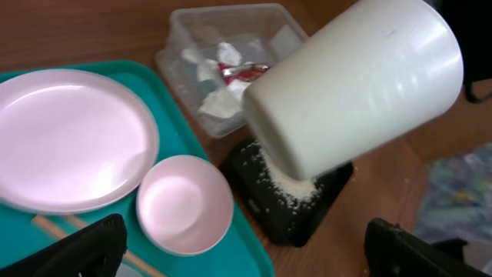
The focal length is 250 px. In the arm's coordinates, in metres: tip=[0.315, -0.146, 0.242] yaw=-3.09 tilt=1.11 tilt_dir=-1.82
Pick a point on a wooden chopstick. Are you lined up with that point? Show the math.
Wooden chopstick: pixel (41, 221)
Spot straight below the gripper: (129, 272)
Offset right in the picture ≈ -0.095 m
Offset up in the picture ≈ 0.041 m
Picture right, in the arm's axes = (cos(yaw), sin(yaw)) = (cos(-3.09), sin(-3.09)) = (-0.999, -0.052)
Picture up, in the arm's axes = (-sin(yaw), cos(yaw)) = (0.052, -0.999)
Move = offset right * picture right + offset up * picture up = -0.095 * (-0.999, -0.052) + 0.041 * (0.052, -0.999) = (0.097, -0.036) m
Target = tip + move = (0.315, -0.146) + (0.097, -0.036) = (0.412, -0.182) m
Length of the move = sqrt(0.097^2 + (-0.036)^2) = 0.103 m
Lined up (within 0.02 m)? 0.103 >= 0.02, so no
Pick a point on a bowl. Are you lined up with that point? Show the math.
Bowl: pixel (185, 202)
Spot straight below the gripper: (129, 272)
Offset right in the picture ≈ 0.047 m
Offset up in the picture ≈ 0.083 m
Picture right, in the arm's axes = (cos(yaw), sin(yaw)) = (cos(-3.09), sin(-3.09)) = (-0.999, -0.052)
Picture up, in the arm's axes = (-sin(yaw), cos(yaw)) = (0.052, -0.999)
Move = offset right * picture right + offset up * picture up = 0.047 * (-0.999, -0.052) + 0.083 * (0.052, -0.999) = (-0.043, -0.085) m
Target = tip + move = (0.315, -0.146) + (-0.043, -0.085) = (0.272, -0.231) m
Length of the move = sqrt((-0.043)^2 + (-0.085)^2) = 0.095 m
Lined up (within 0.02 m)? 0.095 >= 0.02, so no
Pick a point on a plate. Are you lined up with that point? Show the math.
Plate: pixel (79, 137)
Spot straight below the gripper: (129, 272)
Offset right in the picture ≈ -0.095 m
Offset up in the picture ≈ 0.145 m
Picture right, in the arm's axes = (cos(yaw), sin(yaw)) = (cos(-3.09), sin(-3.09)) = (-0.999, -0.052)
Picture up, in the arm's axes = (-sin(yaw), cos(yaw)) = (0.052, -0.999)
Move = offset right * picture right + offset up * picture up = -0.095 * (-0.999, -0.052) + 0.145 * (0.052, -0.999) = (0.102, -0.140) m
Target = tip + move = (0.315, -0.146) + (0.102, -0.140) = (0.417, -0.286) m
Length of the move = sqrt(0.102^2 + (-0.140)^2) = 0.173 m
Lined up (within 0.02 m)? 0.173 >= 0.02, so no
